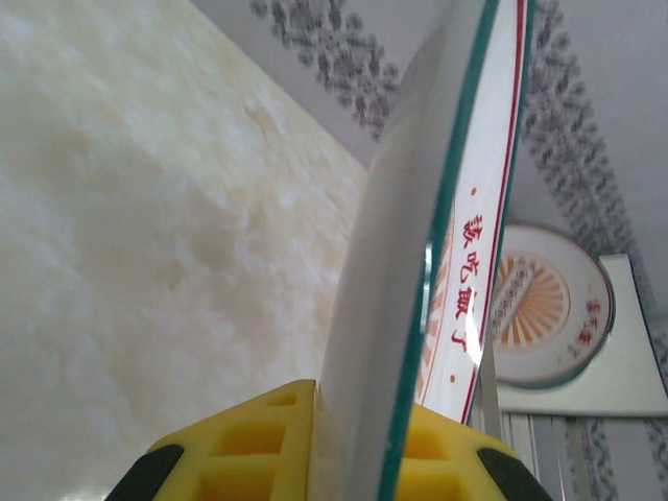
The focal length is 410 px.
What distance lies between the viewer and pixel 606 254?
2.074ft

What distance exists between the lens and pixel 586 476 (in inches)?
29.35

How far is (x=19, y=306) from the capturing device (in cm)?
20.1

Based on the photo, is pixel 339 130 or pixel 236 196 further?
pixel 339 130

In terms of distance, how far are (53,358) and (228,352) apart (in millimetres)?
109

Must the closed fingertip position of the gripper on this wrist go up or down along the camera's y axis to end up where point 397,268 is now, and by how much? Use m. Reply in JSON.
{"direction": "up", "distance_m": 0.032}

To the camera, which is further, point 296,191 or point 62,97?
point 296,191

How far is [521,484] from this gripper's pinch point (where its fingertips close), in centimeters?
4.7

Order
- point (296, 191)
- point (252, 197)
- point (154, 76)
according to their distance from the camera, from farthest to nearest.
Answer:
point (296, 191)
point (252, 197)
point (154, 76)

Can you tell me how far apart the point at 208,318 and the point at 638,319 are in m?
0.558

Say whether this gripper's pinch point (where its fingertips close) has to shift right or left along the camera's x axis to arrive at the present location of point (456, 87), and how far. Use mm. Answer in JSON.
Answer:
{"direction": "right", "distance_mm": 18}

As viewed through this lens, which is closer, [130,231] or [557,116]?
[130,231]

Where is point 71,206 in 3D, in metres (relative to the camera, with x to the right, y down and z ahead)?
(-0.146, -0.027, 0.232)

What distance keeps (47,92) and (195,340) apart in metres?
0.173

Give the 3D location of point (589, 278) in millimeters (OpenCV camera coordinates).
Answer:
(292, 27, 453)

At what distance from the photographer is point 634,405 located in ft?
1.643

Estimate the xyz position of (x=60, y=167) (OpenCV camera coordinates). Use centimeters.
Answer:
(-15.2, -4.9, 23.2)

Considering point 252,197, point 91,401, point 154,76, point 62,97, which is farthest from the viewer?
point 252,197

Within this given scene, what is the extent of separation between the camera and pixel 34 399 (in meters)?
0.198

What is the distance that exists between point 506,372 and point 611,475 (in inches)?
18.58

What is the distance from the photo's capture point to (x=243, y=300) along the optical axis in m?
0.312

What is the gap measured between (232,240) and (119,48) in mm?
153

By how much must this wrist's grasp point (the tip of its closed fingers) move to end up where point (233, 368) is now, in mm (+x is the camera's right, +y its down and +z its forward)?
(-67, 47, 196)

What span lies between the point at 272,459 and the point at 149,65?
1.028 ft

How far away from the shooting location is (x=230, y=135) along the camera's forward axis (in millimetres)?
343

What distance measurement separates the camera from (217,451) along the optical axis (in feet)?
0.207

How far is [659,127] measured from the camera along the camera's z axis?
41.7 centimetres
